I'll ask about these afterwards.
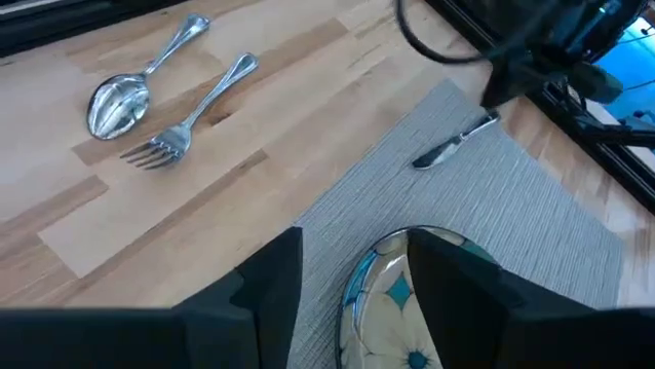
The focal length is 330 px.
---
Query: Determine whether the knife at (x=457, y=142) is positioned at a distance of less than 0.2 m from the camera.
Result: No.
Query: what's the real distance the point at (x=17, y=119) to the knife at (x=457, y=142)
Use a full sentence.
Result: A string stretched from the point at (x=17, y=119) to the knife at (x=457, y=142) would measure 0.452 m.
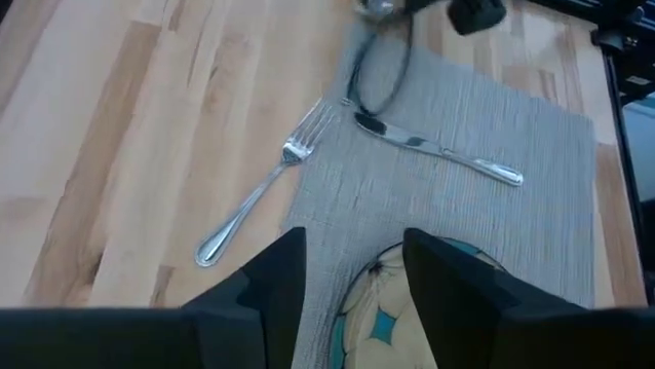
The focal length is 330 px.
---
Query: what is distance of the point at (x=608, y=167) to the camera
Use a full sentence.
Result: The estimated depth of the point at (x=608, y=167) from the camera is 0.441 m.
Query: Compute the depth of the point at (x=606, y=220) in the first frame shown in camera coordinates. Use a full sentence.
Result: The distance between the lens and the point at (x=606, y=220) in the first frame shown is 0.502 m.
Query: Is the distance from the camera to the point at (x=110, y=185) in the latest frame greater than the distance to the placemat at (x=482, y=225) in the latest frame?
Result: No.
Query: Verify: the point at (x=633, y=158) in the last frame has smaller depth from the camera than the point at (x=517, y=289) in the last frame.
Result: No.
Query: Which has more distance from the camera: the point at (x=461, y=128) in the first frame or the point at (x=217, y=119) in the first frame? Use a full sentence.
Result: Of the two, the point at (x=217, y=119) in the first frame and the point at (x=461, y=128) in the first frame, the farther is the point at (x=461, y=128) in the first frame.
